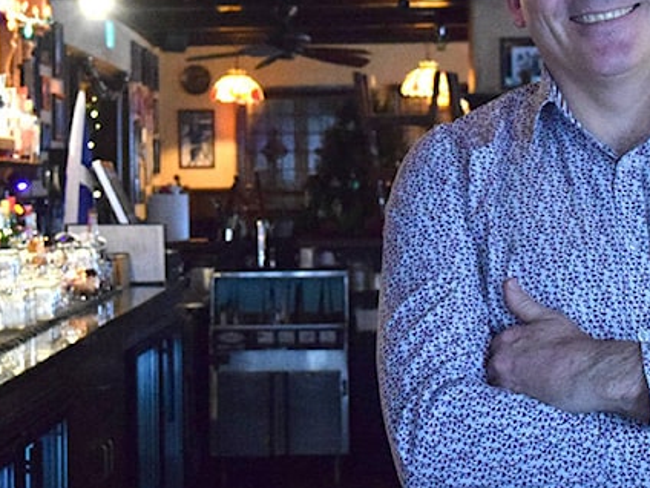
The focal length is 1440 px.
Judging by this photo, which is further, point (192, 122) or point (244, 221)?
point (192, 122)

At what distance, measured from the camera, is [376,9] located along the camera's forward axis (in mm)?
12568

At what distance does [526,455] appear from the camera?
1.64m

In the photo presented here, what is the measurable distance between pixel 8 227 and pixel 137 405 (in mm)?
1354

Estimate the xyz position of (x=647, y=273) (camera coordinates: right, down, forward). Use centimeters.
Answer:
(39, 4, 176)

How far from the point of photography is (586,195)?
1.80 metres

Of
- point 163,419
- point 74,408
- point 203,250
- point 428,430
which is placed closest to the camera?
point 428,430

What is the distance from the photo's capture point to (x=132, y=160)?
13.8 metres

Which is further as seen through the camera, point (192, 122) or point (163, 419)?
point (192, 122)

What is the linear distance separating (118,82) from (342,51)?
2070 mm

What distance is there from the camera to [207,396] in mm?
8491

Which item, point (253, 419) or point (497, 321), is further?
point (253, 419)

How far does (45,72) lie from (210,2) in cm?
320

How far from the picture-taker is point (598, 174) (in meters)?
1.81

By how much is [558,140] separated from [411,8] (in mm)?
10578

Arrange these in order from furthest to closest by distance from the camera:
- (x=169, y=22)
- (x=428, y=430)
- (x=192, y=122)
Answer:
1. (x=192, y=122)
2. (x=169, y=22)
3. (x=428, y=430)

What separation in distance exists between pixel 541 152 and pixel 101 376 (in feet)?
10.7

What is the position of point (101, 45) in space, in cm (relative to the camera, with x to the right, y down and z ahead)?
(-185, -164, 1188)

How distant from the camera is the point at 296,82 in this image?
674 inches

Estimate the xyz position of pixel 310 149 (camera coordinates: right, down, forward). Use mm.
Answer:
(-175, -1134, 17280)

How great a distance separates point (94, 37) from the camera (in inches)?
456

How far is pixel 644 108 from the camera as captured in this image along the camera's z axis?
1.86m

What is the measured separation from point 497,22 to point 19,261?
7.50 meters
